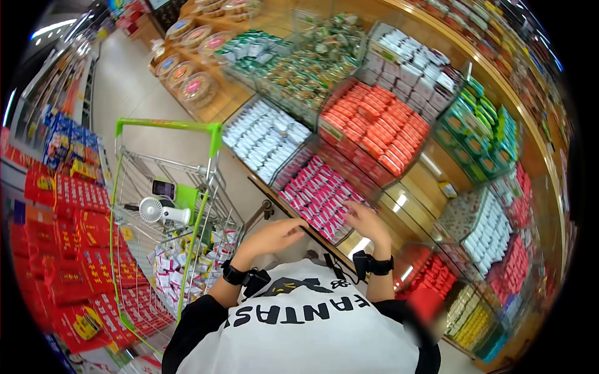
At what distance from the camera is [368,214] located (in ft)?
1.275

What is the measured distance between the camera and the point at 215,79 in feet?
3.093

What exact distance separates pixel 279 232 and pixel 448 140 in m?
0.590

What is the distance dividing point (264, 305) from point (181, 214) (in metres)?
0.531

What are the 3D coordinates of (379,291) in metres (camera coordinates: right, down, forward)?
(0.203, 0.260, 0.345)

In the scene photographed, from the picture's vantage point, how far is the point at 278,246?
1.178 feet

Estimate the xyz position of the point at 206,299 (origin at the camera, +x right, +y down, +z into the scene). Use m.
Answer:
(-0.168, 0.244, 0.301)

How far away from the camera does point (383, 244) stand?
35.2 centimetres

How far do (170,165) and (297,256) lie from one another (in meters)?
1.023

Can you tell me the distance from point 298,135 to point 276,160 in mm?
116

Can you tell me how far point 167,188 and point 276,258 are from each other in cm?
90.5

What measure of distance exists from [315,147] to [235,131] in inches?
12.86

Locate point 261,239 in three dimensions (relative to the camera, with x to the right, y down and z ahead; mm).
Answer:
(-56, 120, 355)

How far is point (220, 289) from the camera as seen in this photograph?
315 mm

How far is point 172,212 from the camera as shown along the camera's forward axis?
588 millimetres

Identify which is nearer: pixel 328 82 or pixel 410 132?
pixel 410 132

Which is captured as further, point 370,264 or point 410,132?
point 410,132

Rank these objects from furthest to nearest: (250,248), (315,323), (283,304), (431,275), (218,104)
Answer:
(218,104) > (431,275) > (250,248) > (283,304) > (315,323)

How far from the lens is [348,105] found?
548 millimetres

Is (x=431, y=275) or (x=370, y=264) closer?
(x=370, y=264)

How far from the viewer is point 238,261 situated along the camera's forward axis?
337 millimetres

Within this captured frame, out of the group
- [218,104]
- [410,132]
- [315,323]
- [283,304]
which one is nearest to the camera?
[315,323]

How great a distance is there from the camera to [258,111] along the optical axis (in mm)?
723
